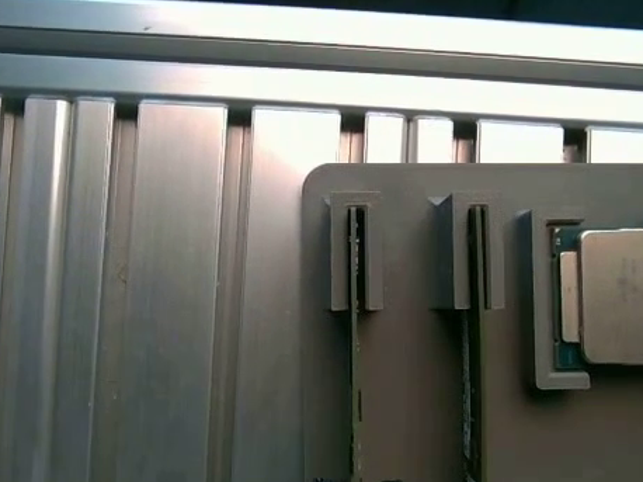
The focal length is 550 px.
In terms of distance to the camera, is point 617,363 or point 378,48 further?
point 378,48

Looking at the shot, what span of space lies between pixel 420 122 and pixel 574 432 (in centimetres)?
11.9

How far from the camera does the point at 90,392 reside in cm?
18.7

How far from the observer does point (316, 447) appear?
7.09 inches

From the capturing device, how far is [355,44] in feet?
0.664

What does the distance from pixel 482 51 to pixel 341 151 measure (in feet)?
0.204

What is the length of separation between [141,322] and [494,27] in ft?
0.537

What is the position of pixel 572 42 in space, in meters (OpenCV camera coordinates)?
(0.091, -0.072, 0.203)

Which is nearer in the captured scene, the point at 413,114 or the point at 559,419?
the point at 559,419

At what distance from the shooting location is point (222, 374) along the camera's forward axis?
18.8 centimetres

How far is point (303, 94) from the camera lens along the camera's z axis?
0.200 meters

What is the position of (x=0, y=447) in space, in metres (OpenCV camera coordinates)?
(-0.110, 0.070, 0.185)

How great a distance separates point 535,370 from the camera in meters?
0.170

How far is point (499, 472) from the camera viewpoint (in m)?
0.177

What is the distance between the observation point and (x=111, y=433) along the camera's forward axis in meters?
0.185

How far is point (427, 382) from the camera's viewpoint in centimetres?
18.1

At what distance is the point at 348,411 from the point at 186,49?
0.139 m

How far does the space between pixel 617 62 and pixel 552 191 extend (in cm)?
5.8

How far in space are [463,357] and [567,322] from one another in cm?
3.4

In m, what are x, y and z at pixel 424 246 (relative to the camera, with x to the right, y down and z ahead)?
(0.035, 0.002, 0.187)
